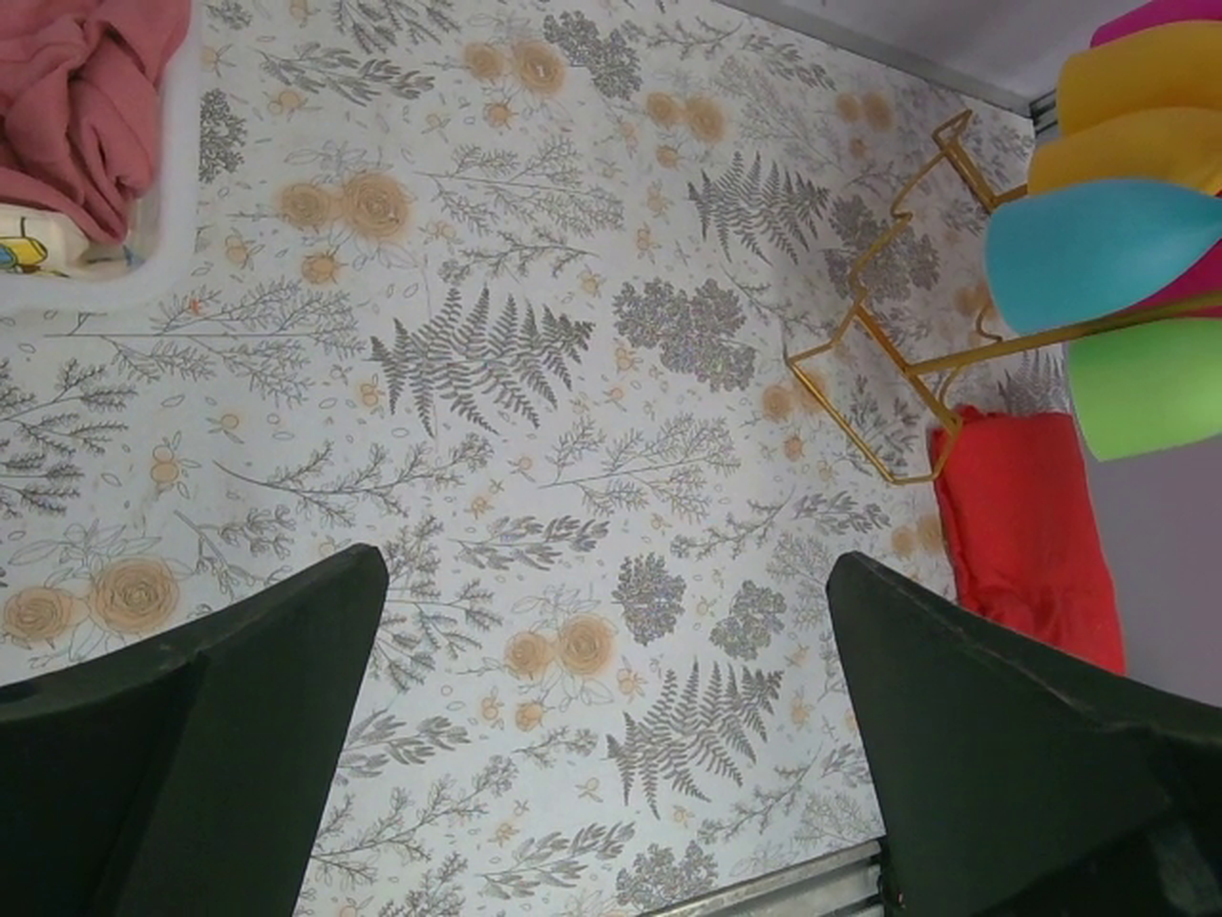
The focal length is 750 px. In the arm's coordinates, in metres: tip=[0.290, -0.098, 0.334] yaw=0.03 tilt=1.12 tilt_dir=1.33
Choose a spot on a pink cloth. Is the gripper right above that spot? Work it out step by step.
Pink cloth: at (86, 79)
Going straight down, the gripper lands at: (331, 585)
Gap right in the picture: about -0.126 m
Gap up in the picture: about 0.202 m
Picture right, in the arm's axes = (cos(yaw), sin(yaw)) = (cos(0.03), sin(0.03)) = (1.000, 0.030)
Picture up, in the arm's axes = (-sin(yaw), cos(yaw)) = (-0.030, 1.000)
Move = gap right * picture right + gap up * picture up = -0.126 * (1.000, 0.030) + 0.202 * (-0.030, 1.000) = (-0.132, 0.198) m
Goal = tip + move = (0.290, -0.098) + (-0.132, 0.198) = (0.158, 0.100) m
Length of the move = sqrt((-0.132)^2 + 0.198^2) = 0.238 m
Lined up (within 0.02 m)? 0.238 >= 0.02, so no
